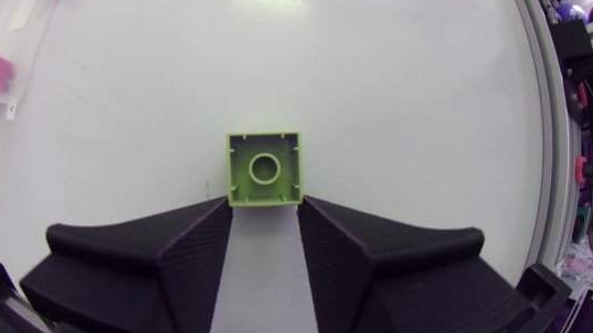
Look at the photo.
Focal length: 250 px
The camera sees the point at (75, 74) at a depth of 0.103 metres.
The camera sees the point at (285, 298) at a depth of 0.129 metres.
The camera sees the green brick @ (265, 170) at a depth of 0.108 metres.
